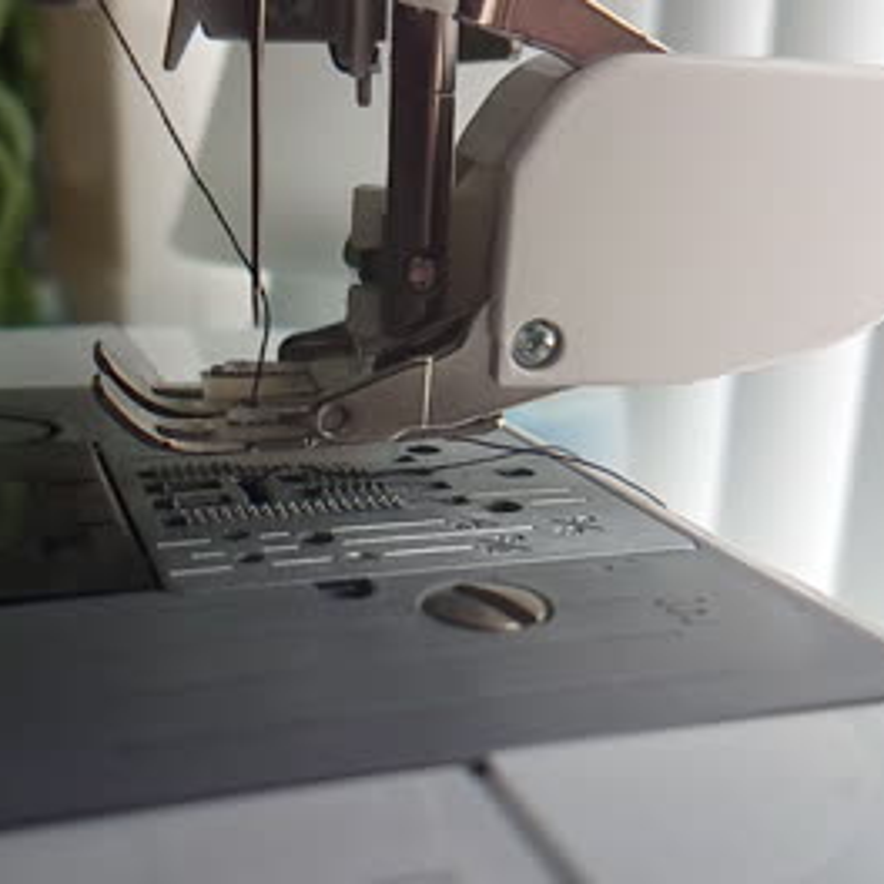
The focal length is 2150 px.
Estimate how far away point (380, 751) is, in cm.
21.6
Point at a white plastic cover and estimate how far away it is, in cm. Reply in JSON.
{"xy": [724, 212], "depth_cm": 24.9}
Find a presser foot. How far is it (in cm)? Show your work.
Location: (212, 406)
Edges: (95, 396), (313, 413)
Size in the image = sqrt((313 - 95)**2 + (413 - 396)**2) = 219 px
Actual size ~ 2.8 cm
Depth = focal length * actual size / size in the image = 2150 * 2.8 / 219 = 27.5 cm
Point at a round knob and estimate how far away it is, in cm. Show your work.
Location: (487, 607)
Edges: (423, 604), (550, 611)
Size in the image = sqrt((550 - 423)**2 + (611 - 604)**2) = 127 px
Actual size ~ 1.4 cm
Depth = focal length * actual size / size in the image = 2150 * 1.4 / 127 = 23.7 cm
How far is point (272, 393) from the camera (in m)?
0.27
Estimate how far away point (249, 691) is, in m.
0.23
